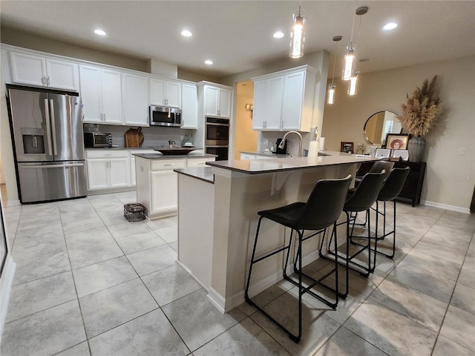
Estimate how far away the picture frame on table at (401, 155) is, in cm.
429.3
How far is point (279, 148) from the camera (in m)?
5.047
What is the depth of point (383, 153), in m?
3.482
